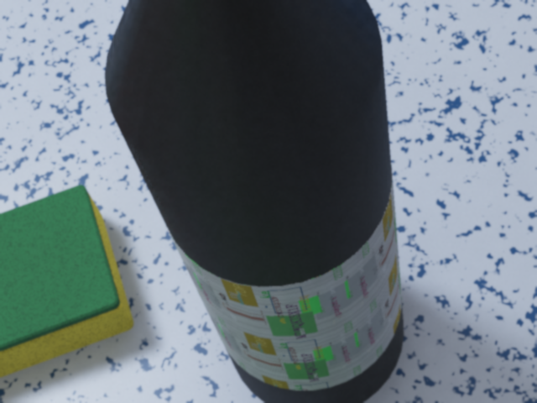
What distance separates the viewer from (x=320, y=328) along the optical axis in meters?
0.426

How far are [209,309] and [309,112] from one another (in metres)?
0.158

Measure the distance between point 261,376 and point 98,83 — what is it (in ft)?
0.755

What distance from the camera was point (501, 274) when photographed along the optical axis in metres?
0.543

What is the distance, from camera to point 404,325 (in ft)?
1.764

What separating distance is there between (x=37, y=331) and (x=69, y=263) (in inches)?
1.48

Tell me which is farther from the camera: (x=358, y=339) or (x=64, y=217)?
(x=64, y=217)

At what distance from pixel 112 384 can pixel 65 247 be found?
2.85 inches

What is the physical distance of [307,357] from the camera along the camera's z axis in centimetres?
45.0

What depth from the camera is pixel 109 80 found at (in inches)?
13.26

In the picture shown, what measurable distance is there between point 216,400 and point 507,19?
270mm

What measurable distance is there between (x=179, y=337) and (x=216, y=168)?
0.814 ft

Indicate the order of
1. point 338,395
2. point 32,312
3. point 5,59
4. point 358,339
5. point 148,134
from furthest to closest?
1. point 5,59
2. point 32,312
3. point 338,395
4. point 358,339
5. point 148,134

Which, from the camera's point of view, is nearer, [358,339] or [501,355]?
[358,339]

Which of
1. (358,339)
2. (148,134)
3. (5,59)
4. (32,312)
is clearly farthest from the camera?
(5,59)

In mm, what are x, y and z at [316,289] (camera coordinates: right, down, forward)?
(18, 32, 394)

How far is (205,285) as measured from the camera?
41.1 cm

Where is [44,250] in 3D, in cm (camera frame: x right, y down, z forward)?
(-11.2, 2.5, 54.6)

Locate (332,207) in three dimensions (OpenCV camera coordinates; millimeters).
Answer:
(21, 2, 350)

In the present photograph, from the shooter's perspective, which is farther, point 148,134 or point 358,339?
point 358,339

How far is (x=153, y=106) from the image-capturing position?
31.6cm

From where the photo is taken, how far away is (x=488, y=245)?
0.552 metres

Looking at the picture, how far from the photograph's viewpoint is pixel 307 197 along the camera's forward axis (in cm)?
33.7
